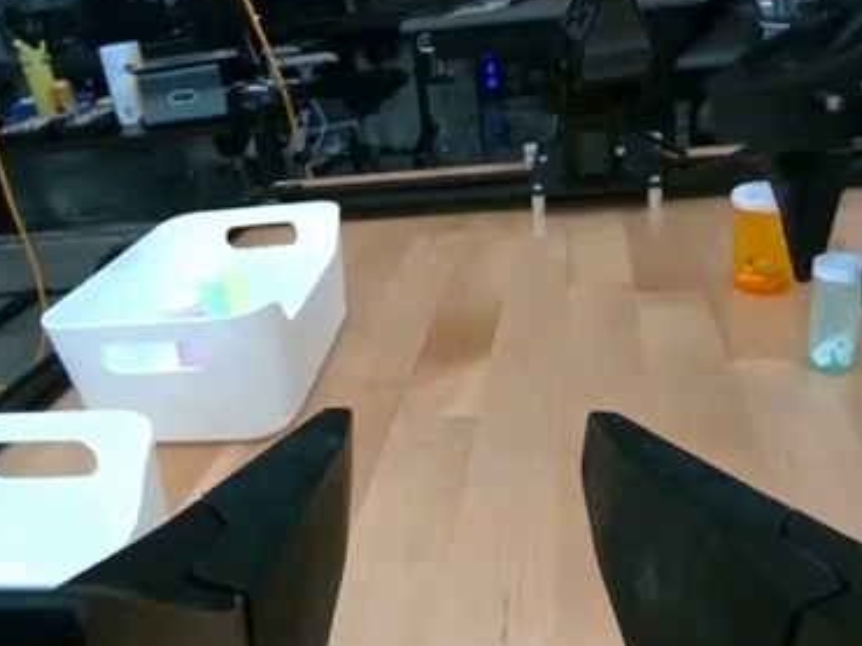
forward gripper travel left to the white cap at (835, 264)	11in.
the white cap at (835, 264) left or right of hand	Right.
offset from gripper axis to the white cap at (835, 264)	9in right and 2in down.
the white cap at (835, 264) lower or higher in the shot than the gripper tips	Higher.
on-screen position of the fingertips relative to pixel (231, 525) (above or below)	Above.
